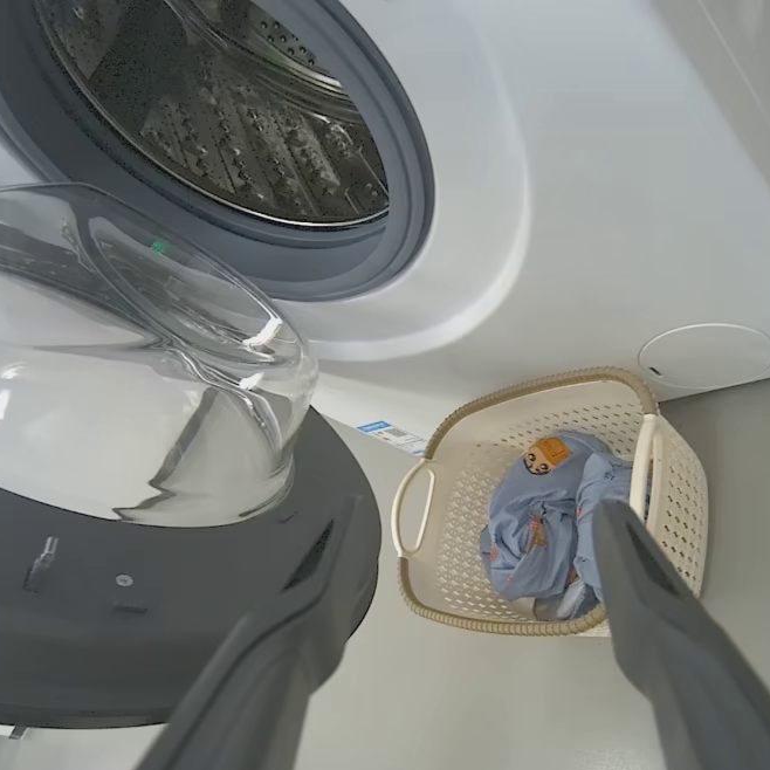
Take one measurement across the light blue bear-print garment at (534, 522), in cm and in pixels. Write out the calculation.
Actual span ≈ 16.4 cm
Opposite edges: (511, 599), (562, 432)
Span in the image = √((562 - 511)² + (599 - 432)²) = 175 px
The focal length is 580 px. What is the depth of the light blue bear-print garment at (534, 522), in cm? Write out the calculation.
Depth = focal length × actual span / span in the image = 580 × 16.4 / 175 = 54.4 cm
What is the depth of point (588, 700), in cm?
51.9
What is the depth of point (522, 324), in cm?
47.9
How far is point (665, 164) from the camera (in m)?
0.308
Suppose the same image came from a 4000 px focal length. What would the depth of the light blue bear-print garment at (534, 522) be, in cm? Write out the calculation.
Depth = focal length × actual span / span in the image = 4000 × 16.4 / 175 = 374.9 cm
